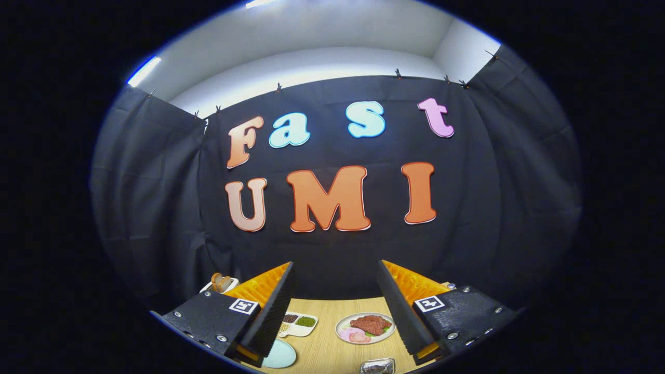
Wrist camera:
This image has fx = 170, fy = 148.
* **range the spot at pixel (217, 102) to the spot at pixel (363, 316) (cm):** 186.1
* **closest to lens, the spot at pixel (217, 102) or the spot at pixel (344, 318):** spot at pixel (344, 318)
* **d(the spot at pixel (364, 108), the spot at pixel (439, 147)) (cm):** 44.2
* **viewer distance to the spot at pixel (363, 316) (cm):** 45.7
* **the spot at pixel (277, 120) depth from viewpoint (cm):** 82.3
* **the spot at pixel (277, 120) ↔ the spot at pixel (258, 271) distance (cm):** 96.5
